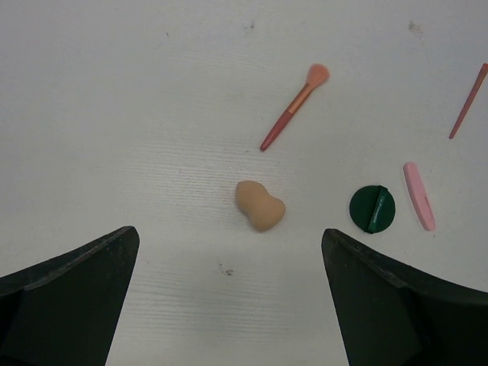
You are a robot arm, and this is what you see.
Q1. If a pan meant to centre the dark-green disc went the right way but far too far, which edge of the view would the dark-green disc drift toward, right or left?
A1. left

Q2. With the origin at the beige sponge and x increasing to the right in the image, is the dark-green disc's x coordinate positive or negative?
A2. positive

